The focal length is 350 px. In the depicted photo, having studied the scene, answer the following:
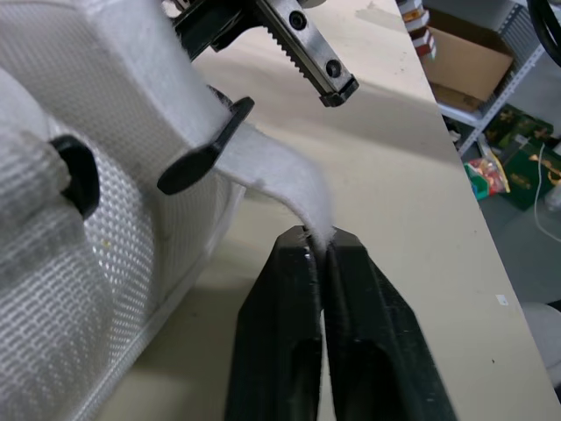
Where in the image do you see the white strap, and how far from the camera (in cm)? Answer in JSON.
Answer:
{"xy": [262, 167], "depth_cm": 7.2}

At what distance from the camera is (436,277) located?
134mm

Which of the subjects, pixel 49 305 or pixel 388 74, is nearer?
pixel 49 305

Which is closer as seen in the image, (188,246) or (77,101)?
(77,101)

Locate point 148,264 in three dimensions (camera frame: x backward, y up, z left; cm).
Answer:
(-8.0, -1.3, 3.1)

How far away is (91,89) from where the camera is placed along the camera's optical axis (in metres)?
0.066

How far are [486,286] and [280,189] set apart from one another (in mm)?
113

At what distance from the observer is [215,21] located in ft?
0.374

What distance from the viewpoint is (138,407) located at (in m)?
0.081

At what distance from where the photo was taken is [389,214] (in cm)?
15.4

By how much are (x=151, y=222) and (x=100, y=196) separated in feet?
0.047

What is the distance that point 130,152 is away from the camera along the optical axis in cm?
6.9

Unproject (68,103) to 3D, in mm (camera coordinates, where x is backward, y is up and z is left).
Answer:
(-68, 21, 42)

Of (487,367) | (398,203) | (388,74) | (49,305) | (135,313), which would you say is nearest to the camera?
(49,305)

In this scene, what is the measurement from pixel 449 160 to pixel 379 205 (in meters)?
0.078

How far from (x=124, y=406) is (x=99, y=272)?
1.42 inches

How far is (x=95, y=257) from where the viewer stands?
0.218 ft

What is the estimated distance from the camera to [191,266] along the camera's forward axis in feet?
0.329
